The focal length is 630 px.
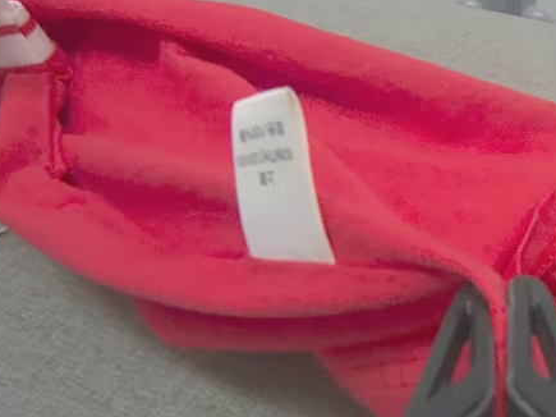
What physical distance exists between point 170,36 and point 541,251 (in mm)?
151

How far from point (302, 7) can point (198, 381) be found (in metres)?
0.27

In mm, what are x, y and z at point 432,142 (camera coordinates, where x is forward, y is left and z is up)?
(216, -52, 23)

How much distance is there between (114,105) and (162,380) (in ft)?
0.31

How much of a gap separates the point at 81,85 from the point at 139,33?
2.7 cm

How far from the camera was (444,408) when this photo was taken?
7.2 cm

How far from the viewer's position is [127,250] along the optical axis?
0.18 meters

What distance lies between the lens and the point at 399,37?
0.35m

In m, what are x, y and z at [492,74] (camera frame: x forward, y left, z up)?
(0.304, -0.104, 0.068)

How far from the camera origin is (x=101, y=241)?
0.19 metres

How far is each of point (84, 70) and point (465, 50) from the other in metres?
0.18

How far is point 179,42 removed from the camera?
243mm

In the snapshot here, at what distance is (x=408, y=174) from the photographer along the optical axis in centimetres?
19.4

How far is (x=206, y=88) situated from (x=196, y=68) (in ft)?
0.04

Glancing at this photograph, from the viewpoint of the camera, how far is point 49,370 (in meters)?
0.22

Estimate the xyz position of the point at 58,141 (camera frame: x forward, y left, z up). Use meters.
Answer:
(0.230, 0.066, 0.021)

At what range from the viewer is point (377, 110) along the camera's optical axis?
0.727ft

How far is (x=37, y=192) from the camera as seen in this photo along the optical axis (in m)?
0.21
